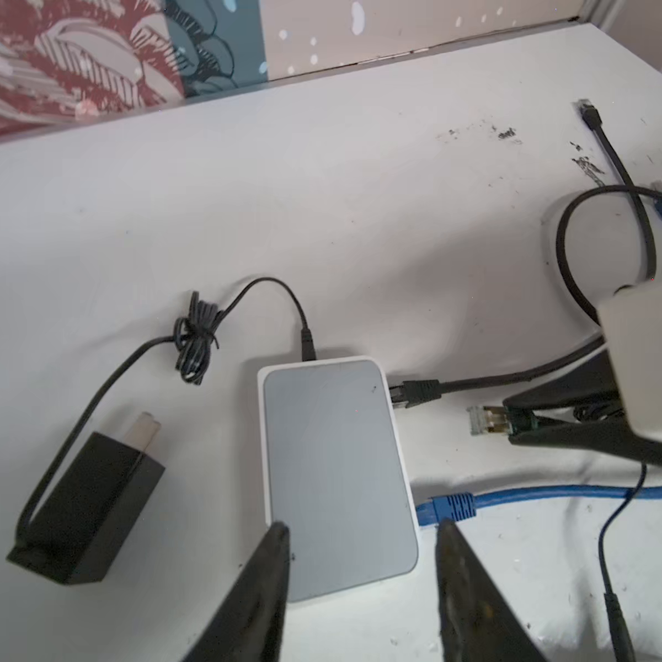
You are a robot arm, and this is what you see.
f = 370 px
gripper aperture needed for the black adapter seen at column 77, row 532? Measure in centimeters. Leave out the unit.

3.6

